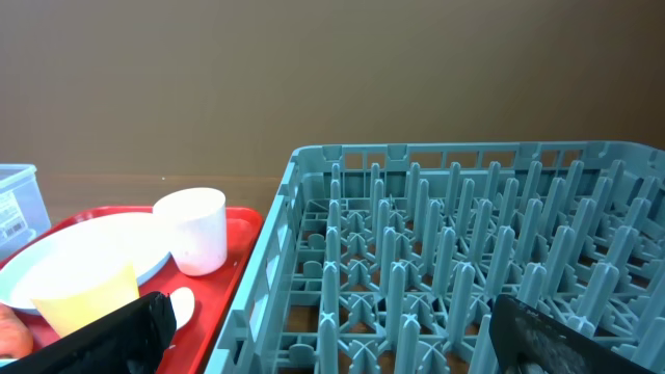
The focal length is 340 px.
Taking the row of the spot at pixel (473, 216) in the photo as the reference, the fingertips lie below it.
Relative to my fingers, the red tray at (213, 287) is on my left.
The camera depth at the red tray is 36.6 cm.
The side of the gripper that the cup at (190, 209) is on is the left.
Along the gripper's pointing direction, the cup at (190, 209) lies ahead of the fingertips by 25.5 cm.
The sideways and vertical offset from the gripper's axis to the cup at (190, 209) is 15.6 cm left and 10.7 cm down.
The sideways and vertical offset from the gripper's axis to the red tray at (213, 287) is 12.8 cm left and 18.2 cm down.
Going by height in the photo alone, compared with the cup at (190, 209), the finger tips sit lower.
